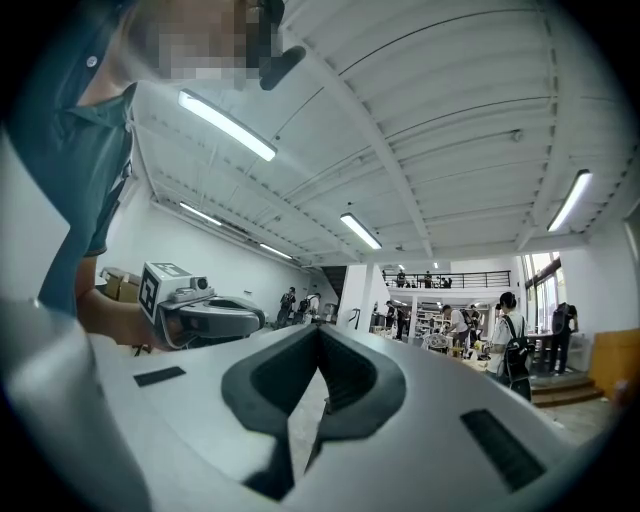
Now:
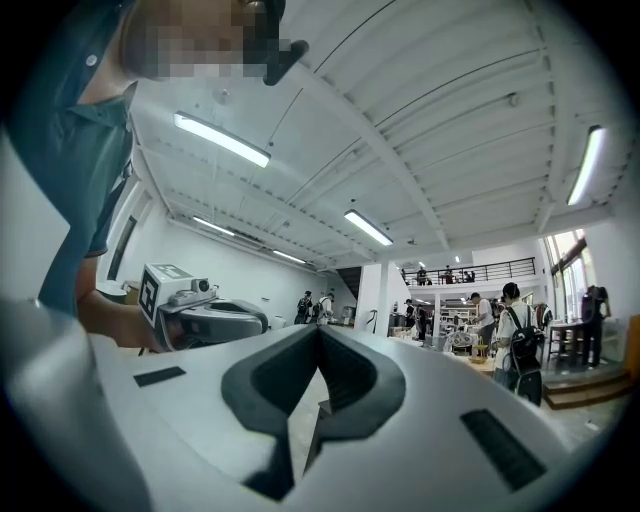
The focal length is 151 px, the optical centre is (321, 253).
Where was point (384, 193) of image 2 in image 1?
[381, 200]
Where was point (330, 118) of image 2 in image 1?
[344, 122]
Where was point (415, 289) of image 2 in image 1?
[394, 290]
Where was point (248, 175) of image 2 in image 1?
[246, 165]
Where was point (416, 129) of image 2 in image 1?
[423, 147]
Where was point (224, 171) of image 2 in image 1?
[221, 158]
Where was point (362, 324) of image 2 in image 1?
[344, 322]
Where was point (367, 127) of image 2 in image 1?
[378, 137]
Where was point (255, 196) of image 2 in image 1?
[250, 188]
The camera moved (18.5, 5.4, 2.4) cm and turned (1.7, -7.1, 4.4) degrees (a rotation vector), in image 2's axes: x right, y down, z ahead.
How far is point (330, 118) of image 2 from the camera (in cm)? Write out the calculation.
Same point in image 1: (344, 122)
Lens distortion: too large to triangulate
Estimated depth ≈ 115.8 cm
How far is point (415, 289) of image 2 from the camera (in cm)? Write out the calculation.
Same point in image 1: (394, 290)
Lens distortion: too large to triangulate
Estimated depth ≈ 646.8 cm
